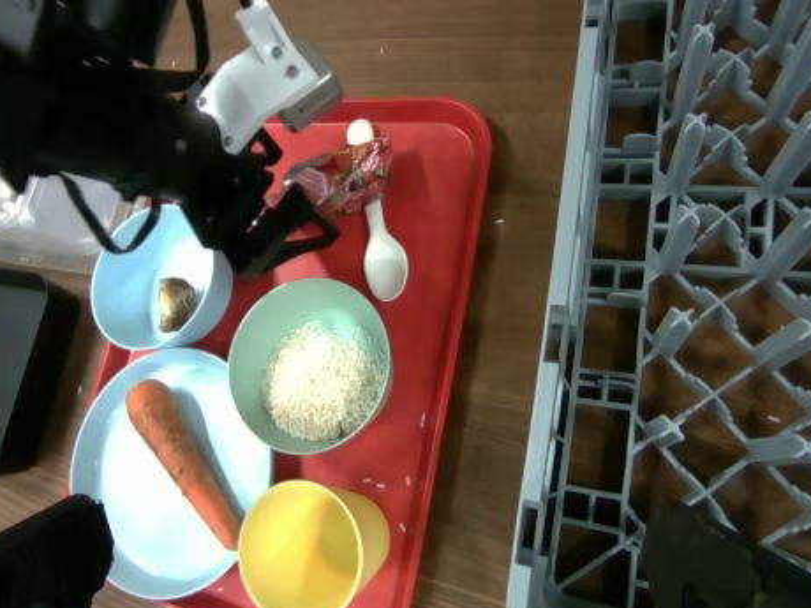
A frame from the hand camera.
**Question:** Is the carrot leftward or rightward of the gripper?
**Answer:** Left

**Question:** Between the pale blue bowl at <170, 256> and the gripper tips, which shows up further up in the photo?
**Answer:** The pale blue bowl at <170, 256>

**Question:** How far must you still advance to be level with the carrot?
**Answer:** About 288 millimetres

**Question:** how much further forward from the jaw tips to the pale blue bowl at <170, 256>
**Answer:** About 379 millimetres

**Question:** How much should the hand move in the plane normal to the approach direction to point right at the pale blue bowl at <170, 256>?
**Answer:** Left 171 millimetres; down 81 millimetres

